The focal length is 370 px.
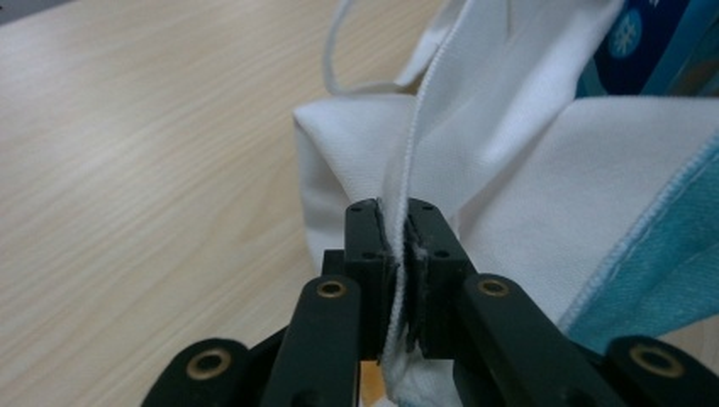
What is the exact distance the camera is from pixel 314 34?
0.33 meters

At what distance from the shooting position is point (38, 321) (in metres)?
0.18

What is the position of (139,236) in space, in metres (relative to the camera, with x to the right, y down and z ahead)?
(-0.122, 0.018, 0.204)

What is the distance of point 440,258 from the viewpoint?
7.9 centimetres

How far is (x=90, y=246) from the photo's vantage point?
0.20m

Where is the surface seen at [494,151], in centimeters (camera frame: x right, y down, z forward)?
(6.0, -2.3, 16.4)

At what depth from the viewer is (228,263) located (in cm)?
19.2

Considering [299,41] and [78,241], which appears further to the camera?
[299,41]

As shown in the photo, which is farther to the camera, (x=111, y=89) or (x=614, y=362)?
(x=111, y=89)

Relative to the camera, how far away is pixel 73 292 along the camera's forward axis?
185 mm

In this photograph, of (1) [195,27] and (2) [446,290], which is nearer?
(2) [446,290]

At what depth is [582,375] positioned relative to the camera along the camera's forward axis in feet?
0.17

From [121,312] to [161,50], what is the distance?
23.8cm

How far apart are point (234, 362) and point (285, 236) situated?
0.481 feet

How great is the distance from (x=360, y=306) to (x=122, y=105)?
28.4cm

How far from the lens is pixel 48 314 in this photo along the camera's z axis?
17.9 cm

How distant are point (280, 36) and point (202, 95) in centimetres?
9.5

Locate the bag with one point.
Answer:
(407, 170)
